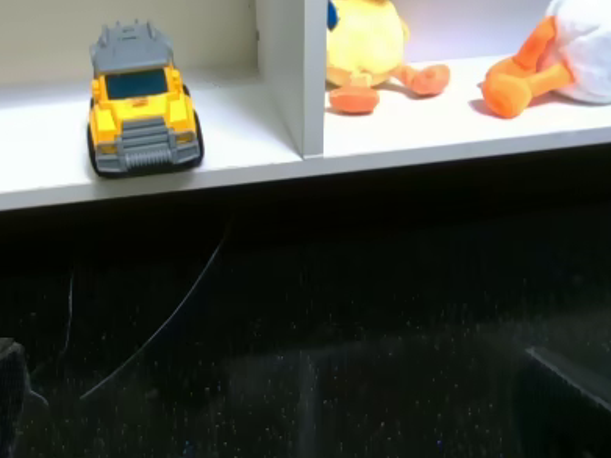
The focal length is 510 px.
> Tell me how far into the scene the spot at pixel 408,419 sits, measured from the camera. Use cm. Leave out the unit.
27.0
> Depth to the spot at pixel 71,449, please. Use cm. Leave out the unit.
24.2
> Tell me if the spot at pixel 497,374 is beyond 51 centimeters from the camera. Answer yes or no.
No.
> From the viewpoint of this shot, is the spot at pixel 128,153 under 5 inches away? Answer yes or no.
No.
